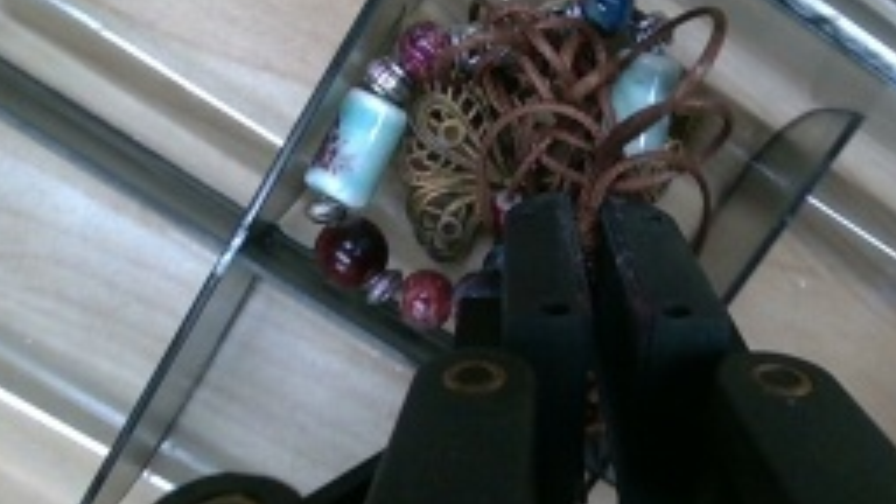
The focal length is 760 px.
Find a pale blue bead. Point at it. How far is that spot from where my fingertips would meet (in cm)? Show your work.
Where the fingertips would meet: at (580, 274), depth ≈ 11.2 cm
Pale blue bead: at (358, 145), depth ≈ 10.0 cm
Ahead = object depth - fingertip depth = 10.0 - 11.2 = -1.2 cm
Right of the fingertips ≈ -3.0 cm
Down from the fingertips ≈ -1.8 cm
Distance = √(ahead² + right² + down²) = √((-1.2)² + (-3.0)² + (-1.8)²) = 3.7 cm
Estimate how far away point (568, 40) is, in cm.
10.0
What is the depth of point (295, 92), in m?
0.121
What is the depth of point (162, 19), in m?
0.119
